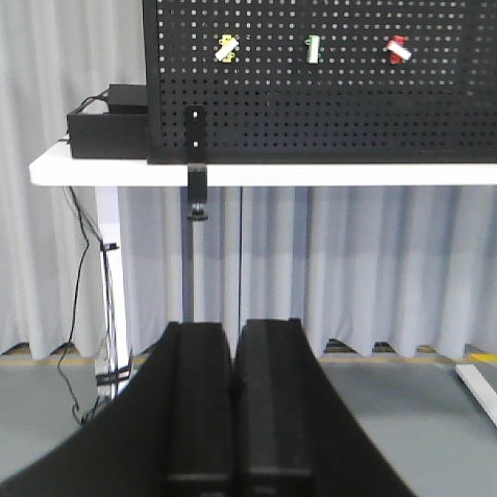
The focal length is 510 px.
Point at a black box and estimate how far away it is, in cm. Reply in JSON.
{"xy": [112, 134], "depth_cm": 83.2}
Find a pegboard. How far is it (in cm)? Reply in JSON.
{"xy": [485, 91], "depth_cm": 81.6}
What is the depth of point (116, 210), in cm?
107.0
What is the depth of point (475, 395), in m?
1.583
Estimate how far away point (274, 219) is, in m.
1.563
